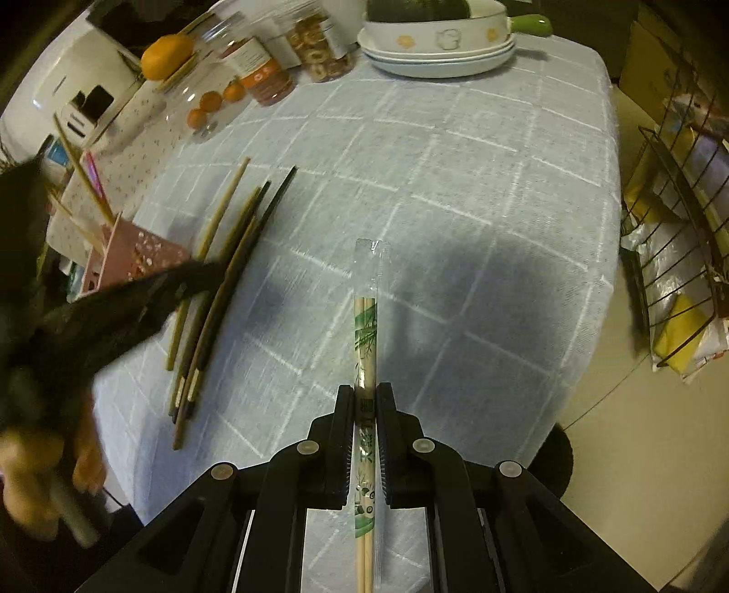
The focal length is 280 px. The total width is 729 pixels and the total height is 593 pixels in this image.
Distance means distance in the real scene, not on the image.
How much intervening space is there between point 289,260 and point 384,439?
0.159 meters

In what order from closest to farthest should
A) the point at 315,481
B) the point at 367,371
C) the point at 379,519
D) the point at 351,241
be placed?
1. the point at 315,481
2. the point at 367,371
3. the point at 379,519
4. the point at 351,241

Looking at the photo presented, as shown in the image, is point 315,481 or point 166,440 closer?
point 315,481

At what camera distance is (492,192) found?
0.533ft

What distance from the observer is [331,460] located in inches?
2.98

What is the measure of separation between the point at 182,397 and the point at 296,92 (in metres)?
0.371

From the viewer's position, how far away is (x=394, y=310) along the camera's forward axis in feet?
0.560

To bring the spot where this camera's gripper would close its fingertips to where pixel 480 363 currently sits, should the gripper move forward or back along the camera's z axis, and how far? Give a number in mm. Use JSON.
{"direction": "forward", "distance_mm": 19}

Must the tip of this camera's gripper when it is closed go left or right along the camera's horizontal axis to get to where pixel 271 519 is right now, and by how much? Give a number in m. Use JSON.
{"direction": "left", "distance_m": 0.022}

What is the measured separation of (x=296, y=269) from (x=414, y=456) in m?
0.162

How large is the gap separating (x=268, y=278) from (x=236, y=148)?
0.670 feet

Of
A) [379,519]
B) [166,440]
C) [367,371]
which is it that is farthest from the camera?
[166,440]

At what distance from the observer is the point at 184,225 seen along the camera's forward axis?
0.875 feet

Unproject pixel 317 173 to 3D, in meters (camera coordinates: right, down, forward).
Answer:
(-0.041, -0.125, 0.213)

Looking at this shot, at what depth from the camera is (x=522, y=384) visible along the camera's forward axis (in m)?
0.138

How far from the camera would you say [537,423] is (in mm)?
130

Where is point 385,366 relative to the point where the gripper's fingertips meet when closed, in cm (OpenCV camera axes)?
(1.0, -1.0, 3.6)

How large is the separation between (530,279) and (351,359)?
121 mm

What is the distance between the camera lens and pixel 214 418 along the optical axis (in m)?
0.201

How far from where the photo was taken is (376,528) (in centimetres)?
14.5

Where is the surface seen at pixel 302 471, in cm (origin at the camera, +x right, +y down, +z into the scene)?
(-1.8, 4.2, 6.9)

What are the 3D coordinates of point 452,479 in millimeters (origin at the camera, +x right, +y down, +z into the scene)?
(22, 40, 61)

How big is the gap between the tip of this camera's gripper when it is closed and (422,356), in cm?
4.7

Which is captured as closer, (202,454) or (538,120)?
(538,120)

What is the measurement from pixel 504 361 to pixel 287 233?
0.590 ft

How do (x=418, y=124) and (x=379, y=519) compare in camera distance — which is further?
(x=418, y=124)

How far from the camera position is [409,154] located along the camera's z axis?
0.618 feet
